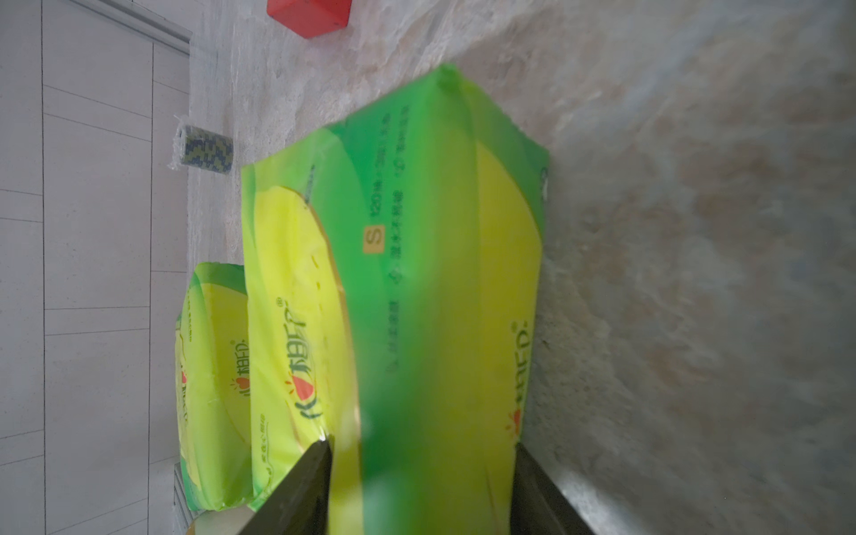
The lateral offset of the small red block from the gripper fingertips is 8.0 cm left.
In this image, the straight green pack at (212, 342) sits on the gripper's left.
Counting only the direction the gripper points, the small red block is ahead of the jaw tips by 18.6 cm.
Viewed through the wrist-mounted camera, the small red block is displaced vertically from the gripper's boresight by 14.5 cm up.
